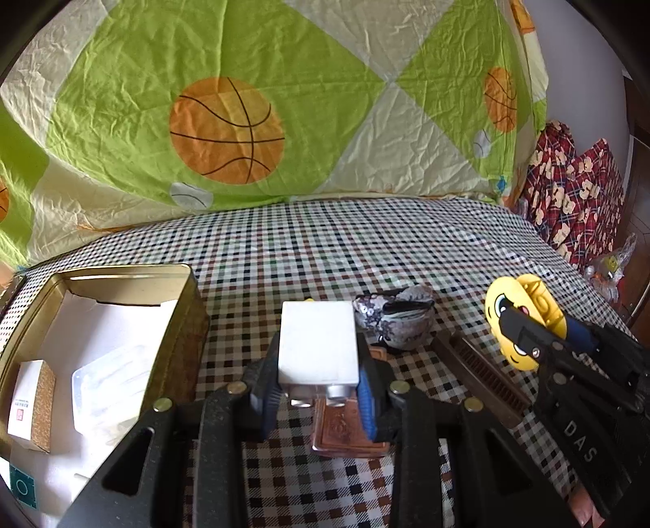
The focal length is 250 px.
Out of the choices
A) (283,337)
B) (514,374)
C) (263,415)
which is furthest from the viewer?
(514,374)

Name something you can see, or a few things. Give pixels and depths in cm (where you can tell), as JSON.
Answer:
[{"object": "crumpled quilt", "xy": [284, 102], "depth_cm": 26.4}, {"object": "grey patterned pouch", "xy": [394, 321], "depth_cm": 16.3}, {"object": "small carton", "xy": [31, 402]}, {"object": "brown comb", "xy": [484, 370], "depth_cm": 14.1}, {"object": "copper-coloured box", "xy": [345, 431], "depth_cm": 11.4}, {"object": "open gold tin", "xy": [195, 309], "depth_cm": 16.3}]

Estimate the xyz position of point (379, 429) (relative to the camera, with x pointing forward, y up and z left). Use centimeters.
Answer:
(6.4, -4.6, -1.9)

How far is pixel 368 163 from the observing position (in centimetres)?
35.8

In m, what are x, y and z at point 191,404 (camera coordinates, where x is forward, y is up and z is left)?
(0.072, -0.045, 0.045)

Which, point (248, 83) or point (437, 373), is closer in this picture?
point (437, 373)

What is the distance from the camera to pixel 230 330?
7.37 inches

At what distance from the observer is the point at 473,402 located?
64 mm

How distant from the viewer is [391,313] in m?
0.17

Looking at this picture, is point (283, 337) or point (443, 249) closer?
point (283, 337)

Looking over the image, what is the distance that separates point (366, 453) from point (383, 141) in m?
0.39

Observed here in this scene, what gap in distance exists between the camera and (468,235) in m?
0.33

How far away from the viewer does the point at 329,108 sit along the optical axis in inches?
11.24

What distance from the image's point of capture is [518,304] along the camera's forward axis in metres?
0.11

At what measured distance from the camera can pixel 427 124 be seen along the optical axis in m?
0.33

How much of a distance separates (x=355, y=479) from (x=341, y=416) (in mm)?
41

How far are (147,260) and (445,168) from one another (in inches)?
20.24

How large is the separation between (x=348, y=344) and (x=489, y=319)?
0.11 metres
